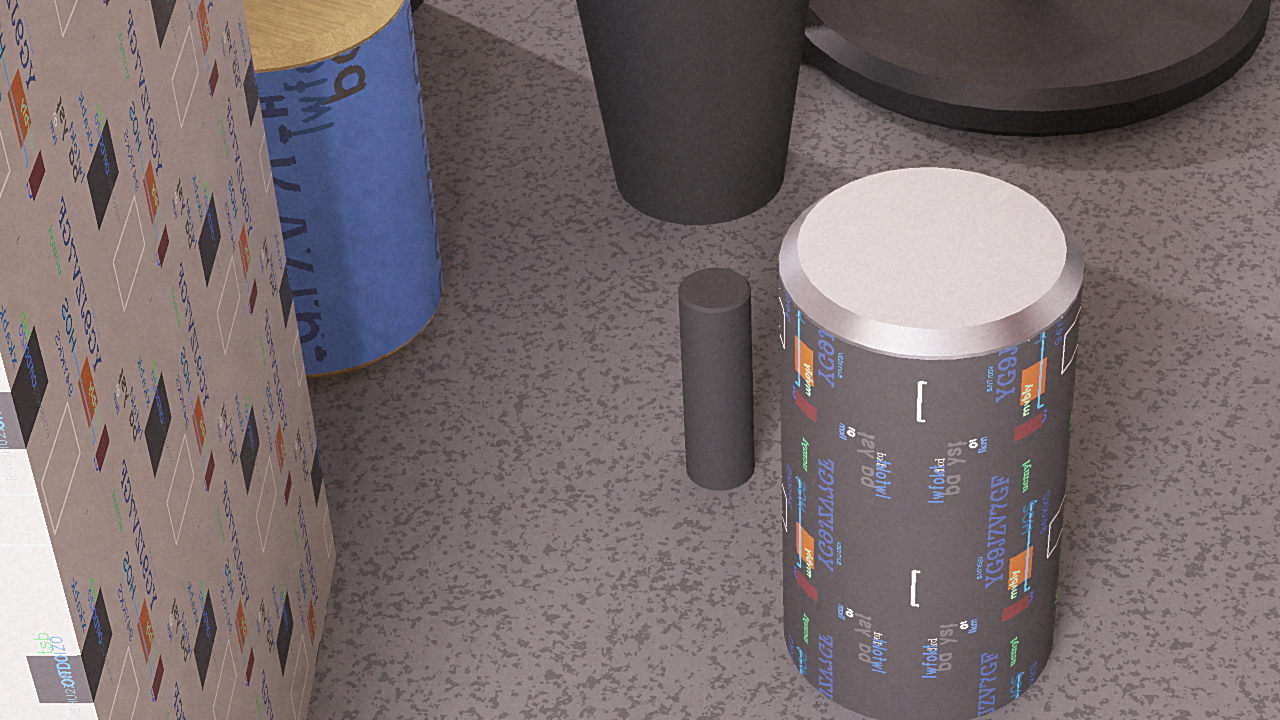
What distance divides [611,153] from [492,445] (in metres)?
0.119

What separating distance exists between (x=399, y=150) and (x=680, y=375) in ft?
0.331

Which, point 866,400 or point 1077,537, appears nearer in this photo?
point 866,400

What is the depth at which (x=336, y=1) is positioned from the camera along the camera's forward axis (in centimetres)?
66.2

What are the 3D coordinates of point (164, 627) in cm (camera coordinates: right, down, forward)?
(-8.9, 5.0, 47.7)

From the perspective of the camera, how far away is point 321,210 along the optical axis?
67.6 cm

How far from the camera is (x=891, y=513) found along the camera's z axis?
21.95 inches

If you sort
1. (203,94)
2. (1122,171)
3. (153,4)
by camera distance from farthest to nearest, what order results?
(1122,171), (203,94), (153,4)

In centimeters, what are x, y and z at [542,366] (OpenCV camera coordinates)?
(-2.7, 0.2, 71.6)

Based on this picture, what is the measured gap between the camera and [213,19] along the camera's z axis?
52.3cm

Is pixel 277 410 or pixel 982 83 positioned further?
pixel 982 83

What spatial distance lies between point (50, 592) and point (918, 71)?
439 mm

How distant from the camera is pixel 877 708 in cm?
59.9

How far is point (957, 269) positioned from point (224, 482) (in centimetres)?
16.1

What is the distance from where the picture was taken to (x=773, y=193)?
77.0 cm

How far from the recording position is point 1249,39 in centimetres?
80.4

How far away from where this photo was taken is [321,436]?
0.697 metres
